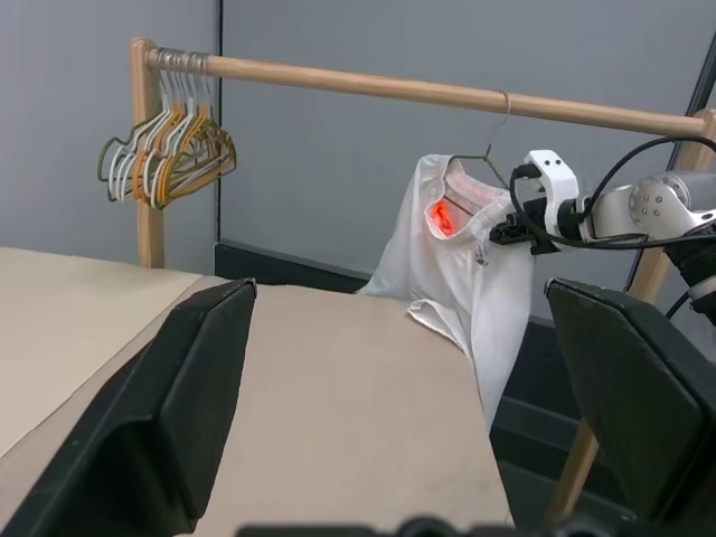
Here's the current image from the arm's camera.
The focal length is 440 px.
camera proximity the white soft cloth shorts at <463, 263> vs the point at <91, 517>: point at <91, 517>
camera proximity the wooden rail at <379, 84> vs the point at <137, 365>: point at <137, 365>
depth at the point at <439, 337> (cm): 59
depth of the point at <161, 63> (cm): 62
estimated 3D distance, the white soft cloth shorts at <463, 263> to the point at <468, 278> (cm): 2
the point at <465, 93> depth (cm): 55
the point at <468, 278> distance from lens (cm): 59
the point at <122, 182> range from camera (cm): 55
